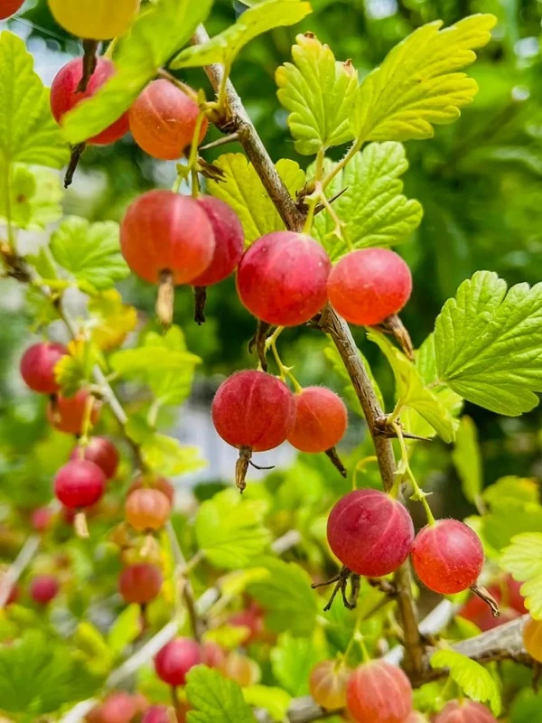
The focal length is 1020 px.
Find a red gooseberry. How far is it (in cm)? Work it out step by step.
Pixel: (284, 278)
Opposite edges: (263, 320), (304, 234)
Span in pixels = √((304 - 263)² + (320 - 234)²) = 95 px
Physical span ≈ 1.7 cm
Distance = focal length · physical span / span in pixels = 1020 · 1.7 / 95 = 18.3 cm
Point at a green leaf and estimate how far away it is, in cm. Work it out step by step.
Pixel: (420, 81)
Opposite edges: (360, 139), (492, 16)
Span in pixels = √((492 - 360)² + (139 - 16)²) = 180 px
Physical span ≈ 3.5 cm
Distance = focal length · physical span / span in pixels = 1020 · 3.5 / 180 = 19.8 cm
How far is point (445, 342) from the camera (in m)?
0.223
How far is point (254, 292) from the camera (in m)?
0.178
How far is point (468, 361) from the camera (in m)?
0.222
